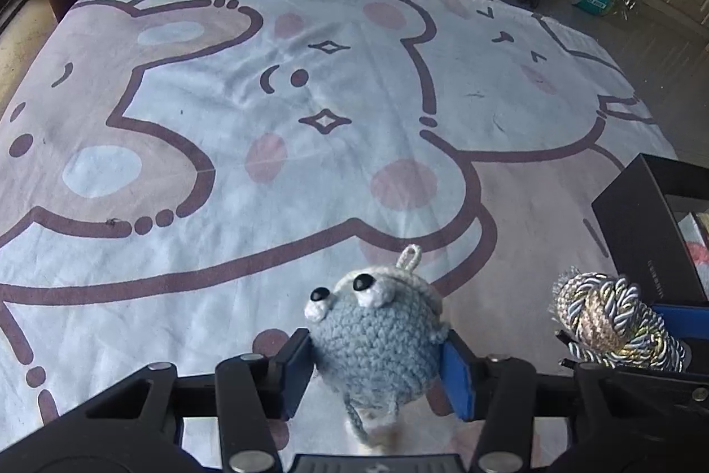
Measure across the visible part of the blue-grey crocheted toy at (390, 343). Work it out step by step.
Physical size: about 4.3 cm
Opposite edges: (320, 375), (441, 321)
Size in the image = sqrt((441 - 320)^2 + (375 - 321)^2) = 133 px
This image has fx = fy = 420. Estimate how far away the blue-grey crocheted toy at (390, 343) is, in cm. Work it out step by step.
Depth = focal length * physical size / size in the image = 420 * 4.3 / 133 = 13.6 cm
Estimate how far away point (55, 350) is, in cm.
18.0
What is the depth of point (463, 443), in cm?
20.4
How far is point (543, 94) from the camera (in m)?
0.388
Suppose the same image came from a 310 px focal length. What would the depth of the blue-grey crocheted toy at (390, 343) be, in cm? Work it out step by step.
Depth = focal length * physical size / size in the image = 310 * 4.3 / 133 = 10.0 cm
